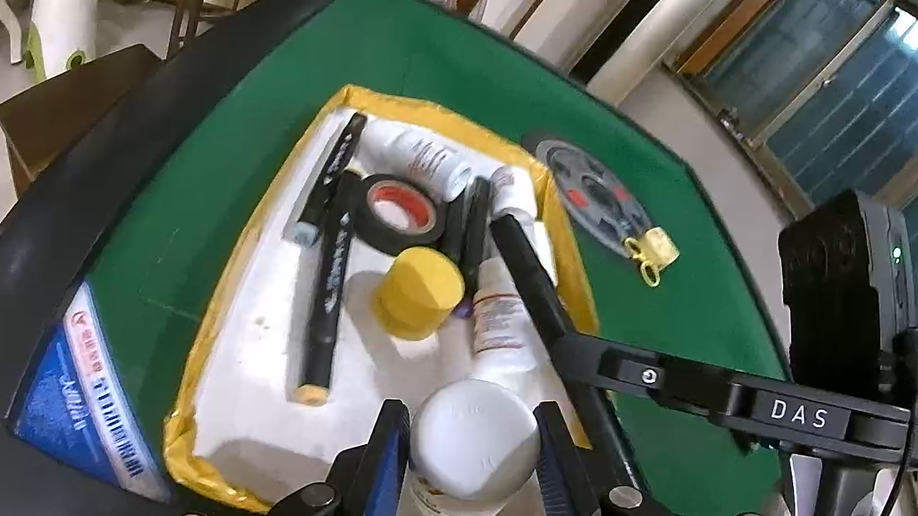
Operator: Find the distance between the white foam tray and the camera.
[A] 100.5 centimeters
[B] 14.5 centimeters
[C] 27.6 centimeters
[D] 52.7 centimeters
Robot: B
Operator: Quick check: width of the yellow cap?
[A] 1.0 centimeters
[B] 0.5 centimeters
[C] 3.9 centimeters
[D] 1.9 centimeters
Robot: C
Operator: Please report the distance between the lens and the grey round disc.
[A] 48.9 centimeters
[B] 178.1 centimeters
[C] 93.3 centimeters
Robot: A
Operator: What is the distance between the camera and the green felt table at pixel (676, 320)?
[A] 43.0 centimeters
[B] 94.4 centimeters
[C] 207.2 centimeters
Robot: A
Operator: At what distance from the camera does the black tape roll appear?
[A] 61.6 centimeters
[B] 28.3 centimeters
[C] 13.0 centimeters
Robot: B
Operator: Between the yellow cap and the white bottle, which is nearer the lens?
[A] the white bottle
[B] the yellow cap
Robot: A
